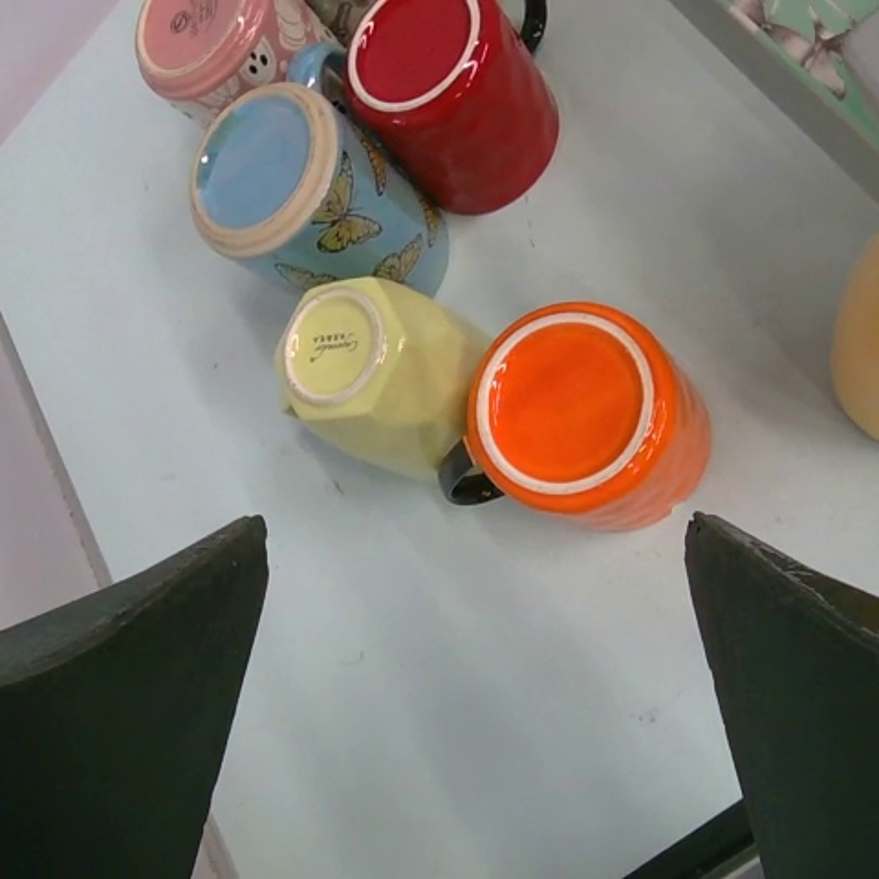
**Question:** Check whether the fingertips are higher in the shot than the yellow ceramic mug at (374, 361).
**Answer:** no

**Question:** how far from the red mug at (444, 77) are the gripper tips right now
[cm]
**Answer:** roughly 24.5 cm

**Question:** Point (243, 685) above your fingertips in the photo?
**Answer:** no

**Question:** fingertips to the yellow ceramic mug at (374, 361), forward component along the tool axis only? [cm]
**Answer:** roughly 11.6 cm

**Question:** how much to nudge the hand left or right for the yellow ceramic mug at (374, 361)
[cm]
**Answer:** 3.9 cm to the left

